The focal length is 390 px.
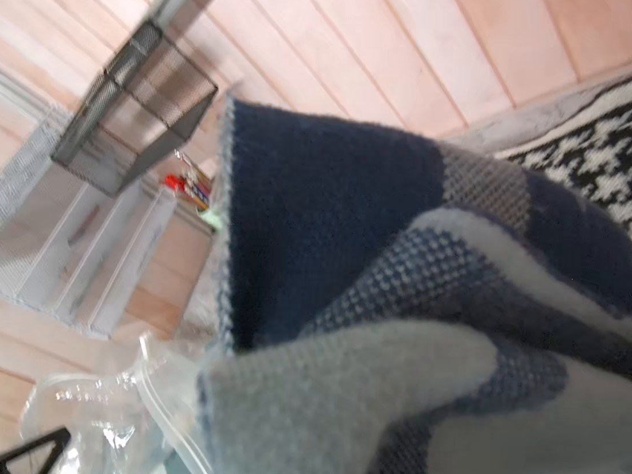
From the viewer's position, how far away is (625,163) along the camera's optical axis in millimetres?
266

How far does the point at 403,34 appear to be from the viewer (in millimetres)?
469

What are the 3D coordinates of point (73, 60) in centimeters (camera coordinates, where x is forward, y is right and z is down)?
(67.0, -43.7, -29.8)

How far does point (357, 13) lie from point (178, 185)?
1.151 feet

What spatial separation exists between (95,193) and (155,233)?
0.459 ft

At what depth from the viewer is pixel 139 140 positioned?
774 millimetres

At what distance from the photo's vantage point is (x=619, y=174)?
0.875 ft

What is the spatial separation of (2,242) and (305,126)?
0.819 meters

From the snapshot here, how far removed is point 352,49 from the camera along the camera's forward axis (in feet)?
1.672

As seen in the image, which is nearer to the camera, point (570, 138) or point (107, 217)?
point (570, 138)

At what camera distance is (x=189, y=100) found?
2.260 ft

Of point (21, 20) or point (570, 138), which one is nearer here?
point (570, 138)

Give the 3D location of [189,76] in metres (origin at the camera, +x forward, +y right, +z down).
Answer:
(0.645, -0.218, -0.258)

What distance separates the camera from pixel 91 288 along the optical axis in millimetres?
752

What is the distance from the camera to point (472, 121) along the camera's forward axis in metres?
0.533

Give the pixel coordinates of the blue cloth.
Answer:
(369, 419)

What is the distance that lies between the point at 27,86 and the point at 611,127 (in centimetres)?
96.7

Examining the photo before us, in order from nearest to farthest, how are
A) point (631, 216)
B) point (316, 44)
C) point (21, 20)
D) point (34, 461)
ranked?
point (631, 216), point (34, 461), point (316, 44), point (21, 20)
